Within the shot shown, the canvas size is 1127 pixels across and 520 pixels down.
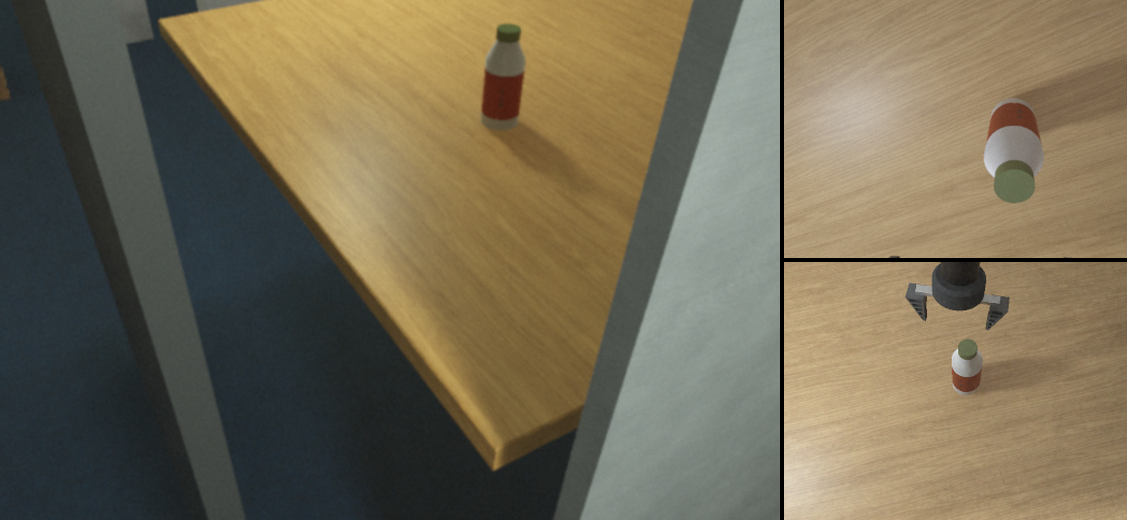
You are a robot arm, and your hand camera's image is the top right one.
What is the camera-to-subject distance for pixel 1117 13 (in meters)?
0.235

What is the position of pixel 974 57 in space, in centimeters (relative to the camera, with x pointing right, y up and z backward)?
(2.2, 7.4, -27.9)

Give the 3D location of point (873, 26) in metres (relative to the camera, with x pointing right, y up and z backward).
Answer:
(-0.079, 0.101, -0.288)

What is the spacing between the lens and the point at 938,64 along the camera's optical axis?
0.950 feet

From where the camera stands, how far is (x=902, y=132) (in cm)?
33.2

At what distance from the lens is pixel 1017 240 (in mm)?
372

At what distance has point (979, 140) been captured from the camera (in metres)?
0.317

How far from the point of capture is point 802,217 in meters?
0.425

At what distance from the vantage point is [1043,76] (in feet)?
0.890

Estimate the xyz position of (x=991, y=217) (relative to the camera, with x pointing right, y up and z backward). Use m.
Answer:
(0.052, -0.125, -0.363)

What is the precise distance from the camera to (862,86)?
317 millimetres

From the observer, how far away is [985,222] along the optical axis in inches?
14.51
